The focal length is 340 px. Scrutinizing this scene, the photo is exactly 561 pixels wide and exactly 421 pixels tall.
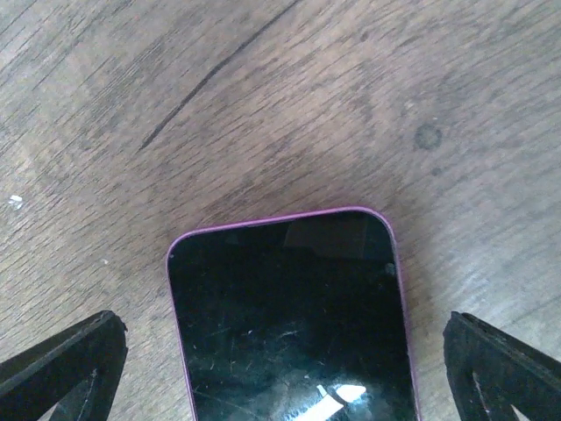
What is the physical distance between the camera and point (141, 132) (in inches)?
4.38

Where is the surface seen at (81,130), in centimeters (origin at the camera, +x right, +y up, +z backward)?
(-6.6, 2.7, -11.4)

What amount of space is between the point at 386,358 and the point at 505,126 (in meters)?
0.077

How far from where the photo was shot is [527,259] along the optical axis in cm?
10.1

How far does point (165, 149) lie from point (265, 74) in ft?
0.131

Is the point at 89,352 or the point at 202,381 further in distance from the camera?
the point at 202,381

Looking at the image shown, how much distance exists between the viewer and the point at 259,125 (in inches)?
4.20

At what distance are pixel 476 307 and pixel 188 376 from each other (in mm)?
93

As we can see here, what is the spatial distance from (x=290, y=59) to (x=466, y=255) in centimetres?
8.0

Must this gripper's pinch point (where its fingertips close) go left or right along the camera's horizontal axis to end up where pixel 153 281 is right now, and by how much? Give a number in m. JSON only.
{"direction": "left", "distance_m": 0.044}

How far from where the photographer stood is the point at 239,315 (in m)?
0.106

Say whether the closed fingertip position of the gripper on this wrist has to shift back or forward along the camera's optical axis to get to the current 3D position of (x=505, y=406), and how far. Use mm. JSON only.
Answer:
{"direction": "back", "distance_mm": 17}

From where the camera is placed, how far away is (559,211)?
9.9 centimetres

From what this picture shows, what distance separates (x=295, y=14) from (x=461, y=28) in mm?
48

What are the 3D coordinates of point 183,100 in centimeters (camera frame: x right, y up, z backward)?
(-3.0, 3.5, -10.9)

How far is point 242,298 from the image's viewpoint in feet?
0.346

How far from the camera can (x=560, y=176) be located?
0.098 meters

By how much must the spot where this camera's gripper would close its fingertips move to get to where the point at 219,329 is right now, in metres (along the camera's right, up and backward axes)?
(-0.020, -0.003, -0.012)

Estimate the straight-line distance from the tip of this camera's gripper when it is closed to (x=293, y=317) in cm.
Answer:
1.0

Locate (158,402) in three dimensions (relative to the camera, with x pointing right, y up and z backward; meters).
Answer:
(-0.043, -0.068, -0.121)

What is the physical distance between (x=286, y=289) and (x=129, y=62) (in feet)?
0.288

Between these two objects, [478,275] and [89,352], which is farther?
[478,275]

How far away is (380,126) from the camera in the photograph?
10.2cm

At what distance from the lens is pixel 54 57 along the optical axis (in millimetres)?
112
